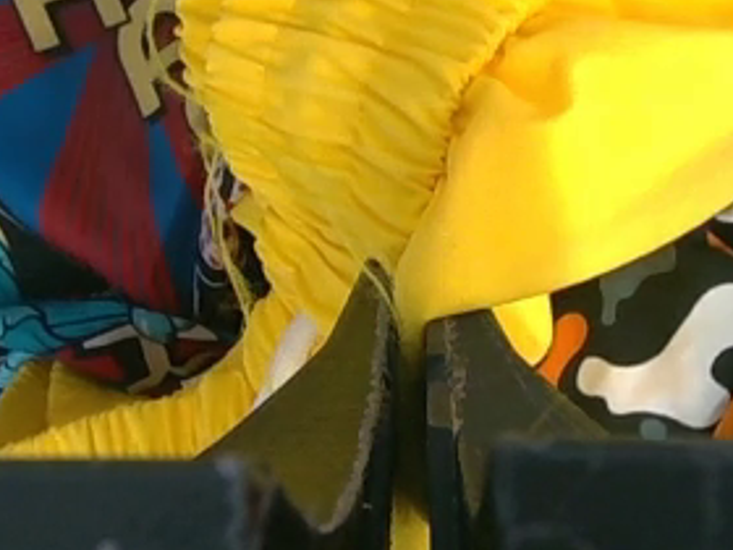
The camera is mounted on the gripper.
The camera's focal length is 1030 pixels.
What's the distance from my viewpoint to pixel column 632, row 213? 13.3 centimeters
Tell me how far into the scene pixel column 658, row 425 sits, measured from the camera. 24.0 centimeters
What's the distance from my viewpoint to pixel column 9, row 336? 30.0 centimeters
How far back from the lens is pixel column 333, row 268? 15.3 centimeters
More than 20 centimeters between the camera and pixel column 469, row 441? nope
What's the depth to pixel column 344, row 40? 14.1 centimeters
